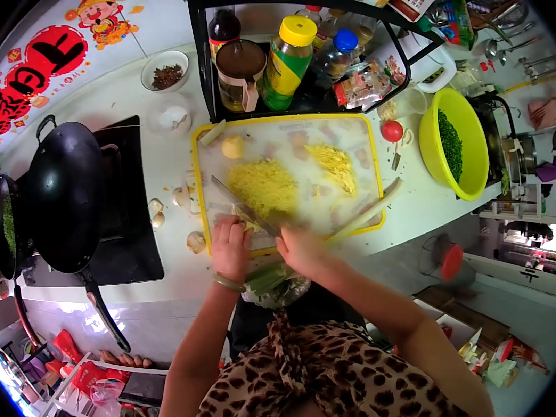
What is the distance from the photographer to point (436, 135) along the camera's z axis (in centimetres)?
41.4

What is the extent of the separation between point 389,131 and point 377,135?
3.7cm

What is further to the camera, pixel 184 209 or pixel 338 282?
pixel 184 209

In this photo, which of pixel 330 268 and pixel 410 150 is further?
pixel 410 150

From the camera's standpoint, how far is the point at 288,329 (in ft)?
0.948

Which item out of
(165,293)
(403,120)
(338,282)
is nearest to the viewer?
(338,282)

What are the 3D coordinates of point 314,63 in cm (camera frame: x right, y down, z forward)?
(7.3, -28.7, 34.9)

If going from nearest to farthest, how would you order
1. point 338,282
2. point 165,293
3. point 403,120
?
point 338,282 → point 165,293 → point 403,120

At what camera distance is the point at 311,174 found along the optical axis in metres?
0.468

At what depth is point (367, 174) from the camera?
1.625 feet

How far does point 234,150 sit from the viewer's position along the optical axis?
16.09 inches

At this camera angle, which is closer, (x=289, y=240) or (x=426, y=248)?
(x=289, y=240)

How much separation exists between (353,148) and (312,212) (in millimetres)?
190

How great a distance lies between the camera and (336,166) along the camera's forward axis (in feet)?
1.490

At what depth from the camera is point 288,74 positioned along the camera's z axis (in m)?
0.301

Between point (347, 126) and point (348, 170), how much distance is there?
0.119 meters

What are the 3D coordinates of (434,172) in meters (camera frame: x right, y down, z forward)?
(0.478, -0.110, 0.518)

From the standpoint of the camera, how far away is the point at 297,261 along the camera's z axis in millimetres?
356

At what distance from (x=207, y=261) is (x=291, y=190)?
0.797ft

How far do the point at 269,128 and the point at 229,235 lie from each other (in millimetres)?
245

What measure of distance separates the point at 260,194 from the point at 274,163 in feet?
0.235

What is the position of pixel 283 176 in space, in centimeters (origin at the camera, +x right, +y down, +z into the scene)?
(1.2, -6.6, 44.3)

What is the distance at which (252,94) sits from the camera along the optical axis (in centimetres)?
32.3
